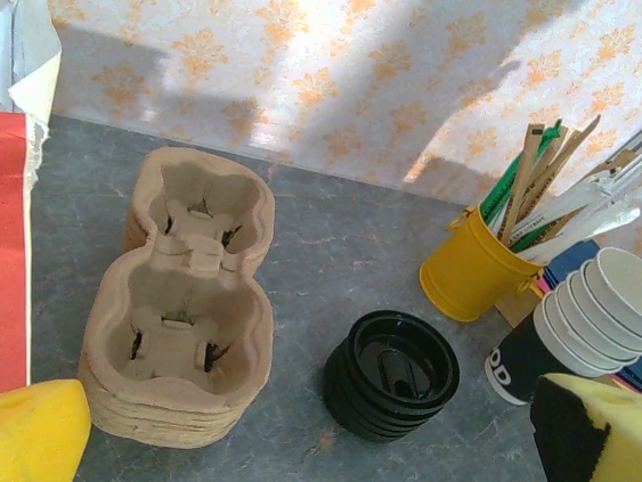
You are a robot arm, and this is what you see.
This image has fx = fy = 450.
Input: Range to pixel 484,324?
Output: 55.5 centimetres
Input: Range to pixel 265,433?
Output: 34.3 centimetres
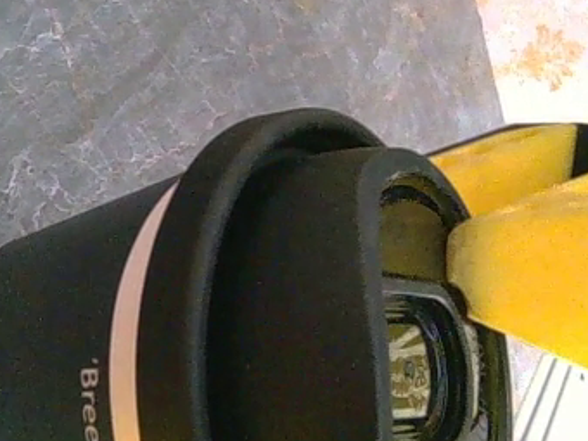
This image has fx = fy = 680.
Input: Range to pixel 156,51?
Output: 24.9 centimetres
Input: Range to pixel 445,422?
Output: 12.7 centimetres
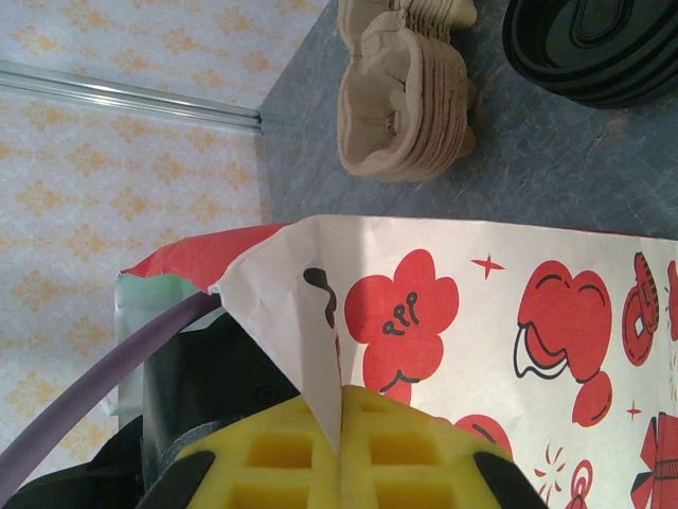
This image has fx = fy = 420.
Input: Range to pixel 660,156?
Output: 23.5 centimetres
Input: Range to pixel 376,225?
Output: 10.6 centimetres
